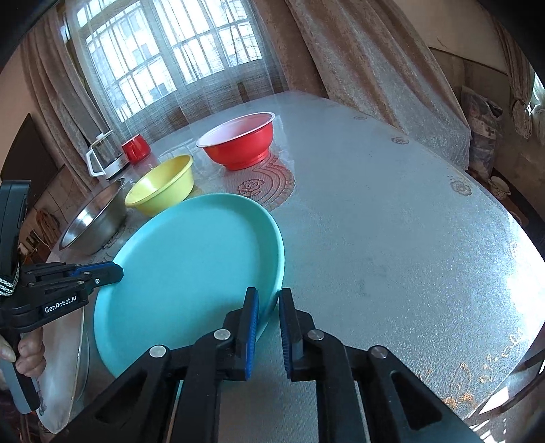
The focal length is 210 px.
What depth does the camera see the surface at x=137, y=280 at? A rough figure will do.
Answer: 18 centimeters or so.
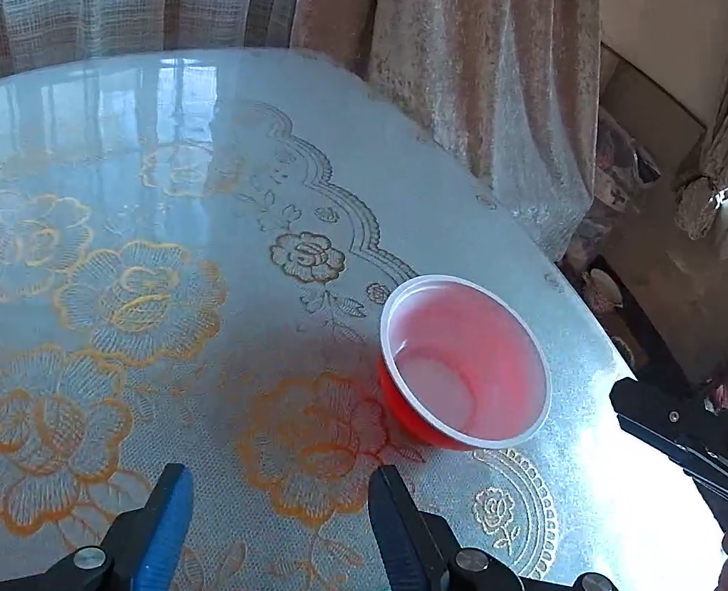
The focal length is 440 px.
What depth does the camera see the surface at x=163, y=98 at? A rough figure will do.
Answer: 44 centimeters or so.
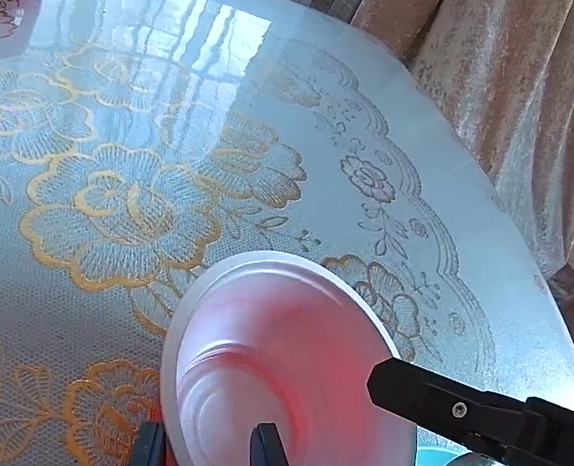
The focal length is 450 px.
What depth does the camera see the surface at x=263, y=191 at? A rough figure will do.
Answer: 31 centimeters or so.
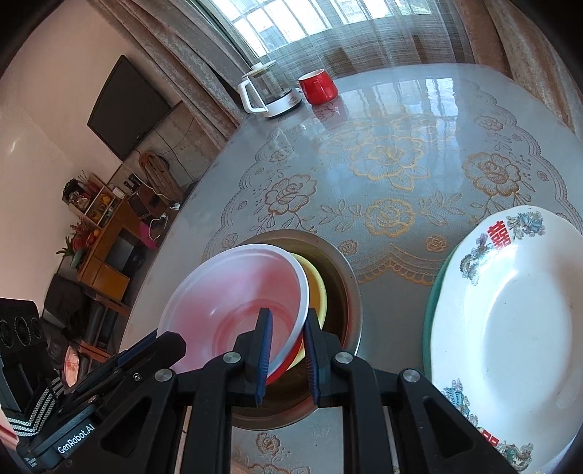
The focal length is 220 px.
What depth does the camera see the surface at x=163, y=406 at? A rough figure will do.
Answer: 5 centimeters or so.
